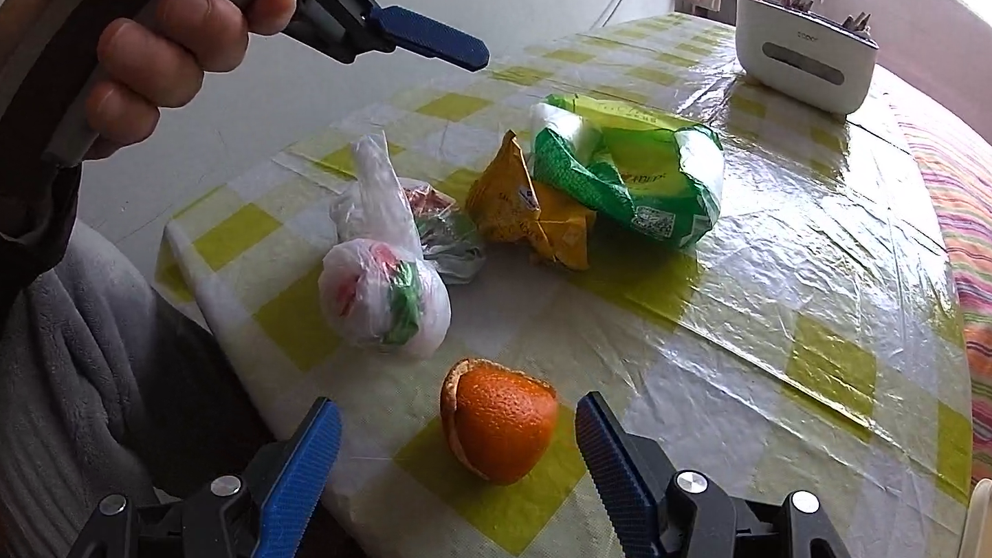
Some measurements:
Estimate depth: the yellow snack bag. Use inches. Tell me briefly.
It's about 7.2 in away.

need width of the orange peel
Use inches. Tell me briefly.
Roughly 1.4 in.

